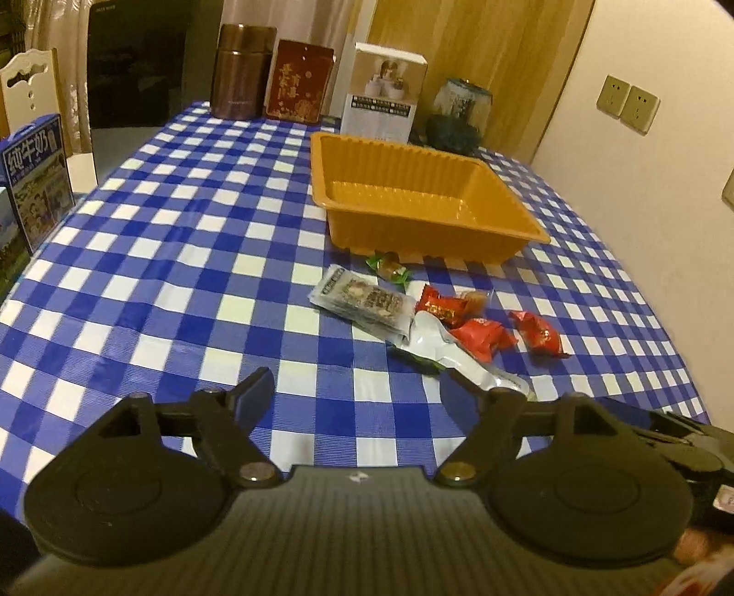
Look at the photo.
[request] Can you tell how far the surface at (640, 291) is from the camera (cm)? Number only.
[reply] 47.0
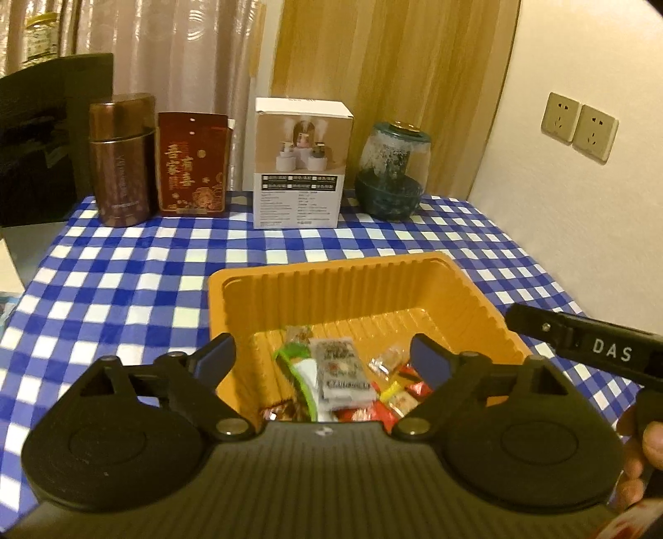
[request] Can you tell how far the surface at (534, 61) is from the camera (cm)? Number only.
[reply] 44.1
